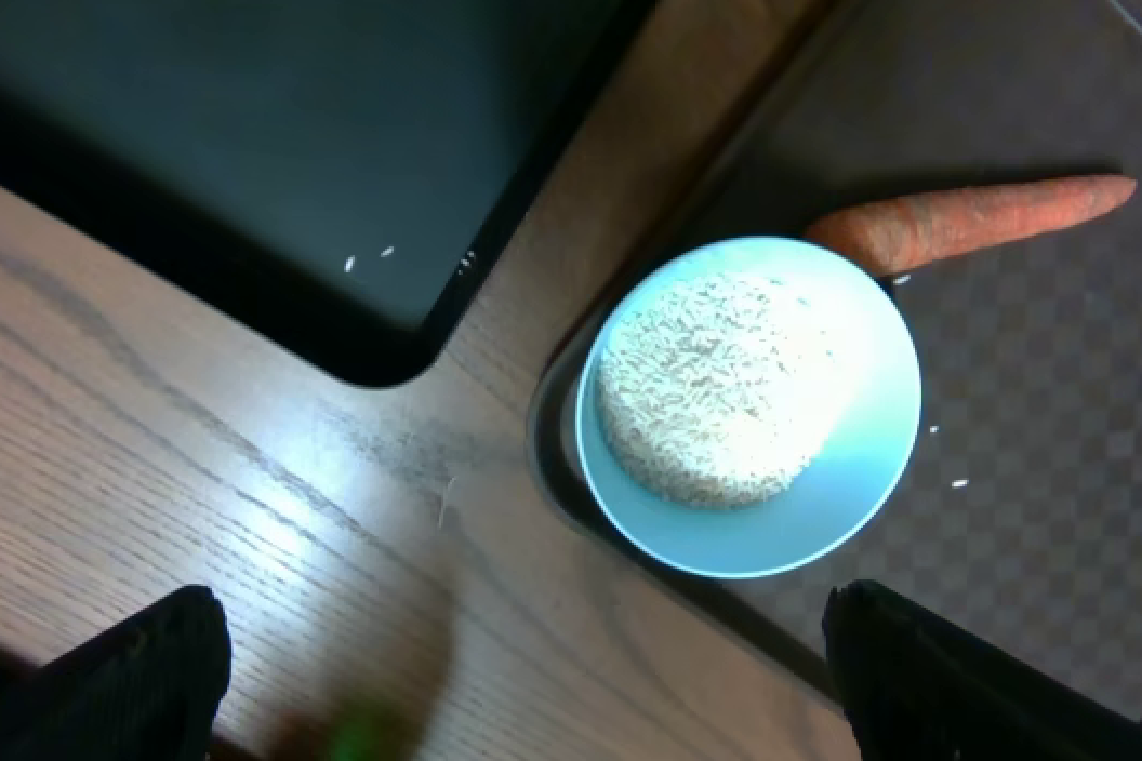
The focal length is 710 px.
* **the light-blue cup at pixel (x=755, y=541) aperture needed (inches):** 4.7
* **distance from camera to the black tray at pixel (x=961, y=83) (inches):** 10.5
